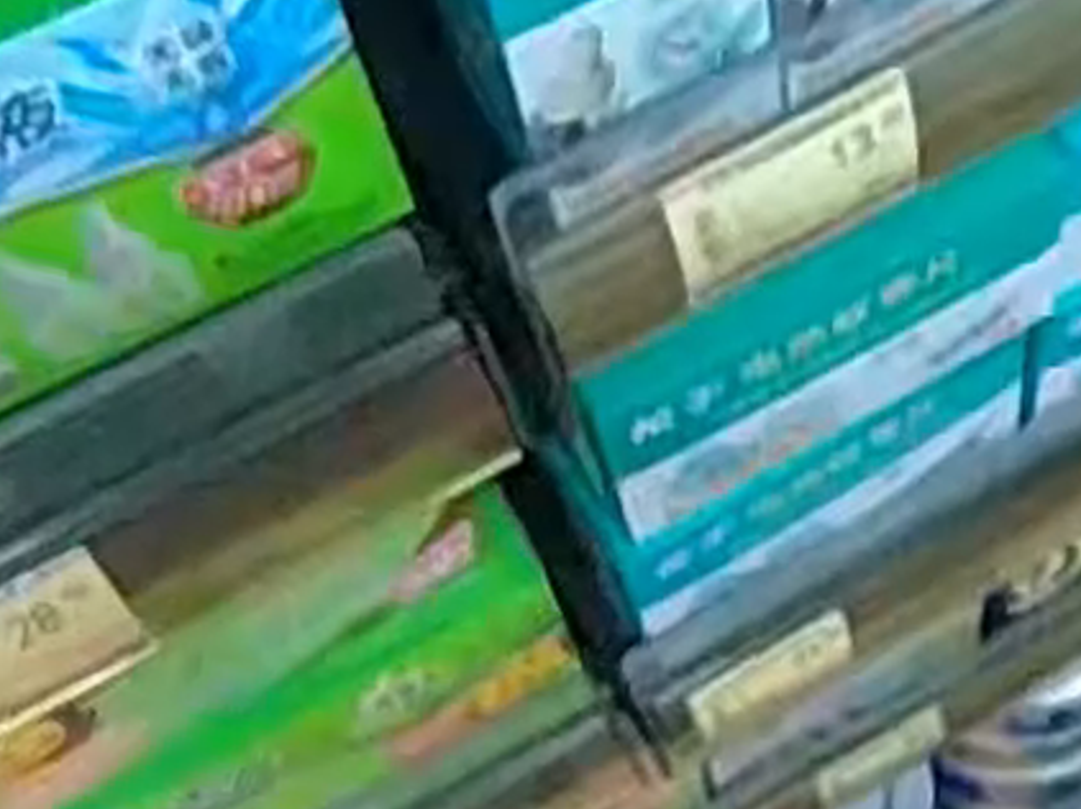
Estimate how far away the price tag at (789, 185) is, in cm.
45.3
